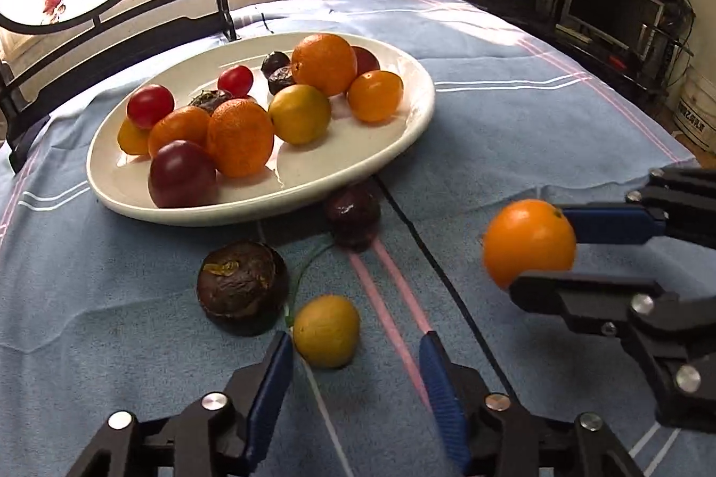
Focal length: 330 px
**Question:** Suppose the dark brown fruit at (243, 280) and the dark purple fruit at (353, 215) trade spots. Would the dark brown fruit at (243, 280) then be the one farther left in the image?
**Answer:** no

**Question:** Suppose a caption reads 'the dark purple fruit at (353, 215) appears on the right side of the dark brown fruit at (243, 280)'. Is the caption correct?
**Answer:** yes

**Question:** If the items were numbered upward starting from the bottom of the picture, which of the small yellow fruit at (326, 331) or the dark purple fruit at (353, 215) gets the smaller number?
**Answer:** the small yellow fruit

